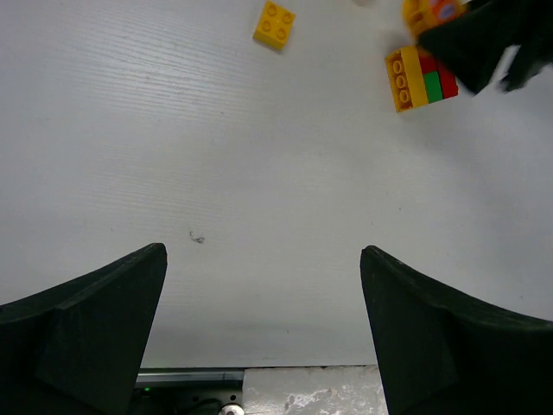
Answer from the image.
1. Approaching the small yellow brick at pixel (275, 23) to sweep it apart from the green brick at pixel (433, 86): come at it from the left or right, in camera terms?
right
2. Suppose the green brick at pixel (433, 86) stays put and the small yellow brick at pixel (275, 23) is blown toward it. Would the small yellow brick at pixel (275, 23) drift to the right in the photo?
yes
